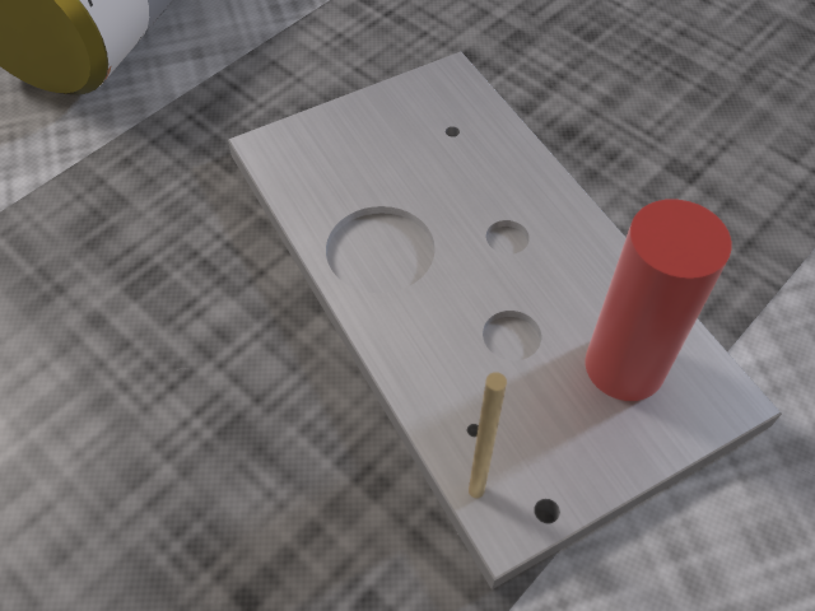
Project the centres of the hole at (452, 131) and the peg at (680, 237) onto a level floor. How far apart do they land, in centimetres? Approx. 10.7 cm
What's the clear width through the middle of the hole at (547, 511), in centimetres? Approx. 0.7 cm
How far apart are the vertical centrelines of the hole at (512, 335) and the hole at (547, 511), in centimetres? Approx. 5.5 cm
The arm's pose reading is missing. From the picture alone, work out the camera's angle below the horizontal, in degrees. Approx. 56 deg
